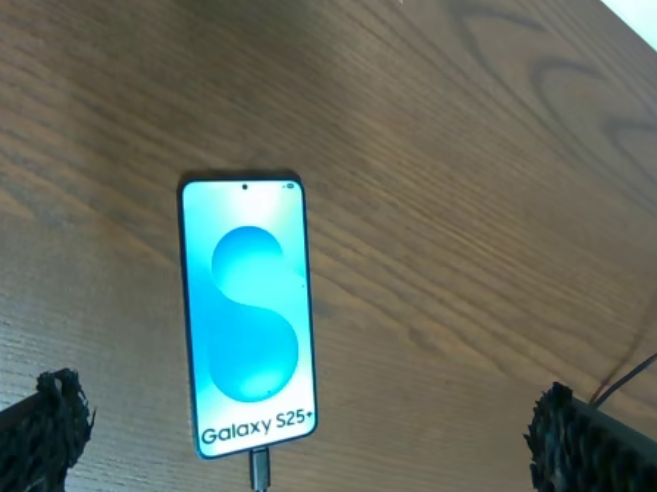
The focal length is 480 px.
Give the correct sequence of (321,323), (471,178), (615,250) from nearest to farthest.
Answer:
(321,323) → (471,178) → (615,250)

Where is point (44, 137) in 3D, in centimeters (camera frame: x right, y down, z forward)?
(-14.2, -5.4, 23.2)

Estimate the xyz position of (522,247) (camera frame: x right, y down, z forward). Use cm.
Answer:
(15.6, 0.1, 39.1)

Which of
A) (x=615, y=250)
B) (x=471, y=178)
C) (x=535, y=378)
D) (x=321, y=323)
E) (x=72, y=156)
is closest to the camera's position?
(x=72, y=156)

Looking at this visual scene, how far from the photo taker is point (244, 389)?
27.0cm

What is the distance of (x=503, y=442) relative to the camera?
0.380 metres

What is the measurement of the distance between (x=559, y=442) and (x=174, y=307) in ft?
0.703

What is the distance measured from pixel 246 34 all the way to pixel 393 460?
293 mm

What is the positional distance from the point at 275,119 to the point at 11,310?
0.177 m

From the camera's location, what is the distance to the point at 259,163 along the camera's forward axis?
28.6cm

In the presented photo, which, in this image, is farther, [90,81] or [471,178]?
[471,178]

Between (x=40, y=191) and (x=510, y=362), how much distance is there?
0.347 metres

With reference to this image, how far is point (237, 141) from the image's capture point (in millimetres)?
280

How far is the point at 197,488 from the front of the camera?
0.266 m

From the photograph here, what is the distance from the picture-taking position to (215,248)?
0.264 m

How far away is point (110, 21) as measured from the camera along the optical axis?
0.247 m

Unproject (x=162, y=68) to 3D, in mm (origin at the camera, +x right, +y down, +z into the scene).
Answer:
(-92, -98, 260)

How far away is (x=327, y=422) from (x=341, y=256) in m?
0.107

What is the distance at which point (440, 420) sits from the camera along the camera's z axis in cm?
34.9

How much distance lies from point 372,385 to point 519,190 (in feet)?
0.649

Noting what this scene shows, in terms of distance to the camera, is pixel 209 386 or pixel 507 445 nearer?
pixel 209 386

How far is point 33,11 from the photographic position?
0.230 metres

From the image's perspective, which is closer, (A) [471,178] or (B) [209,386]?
(B) [209,386]
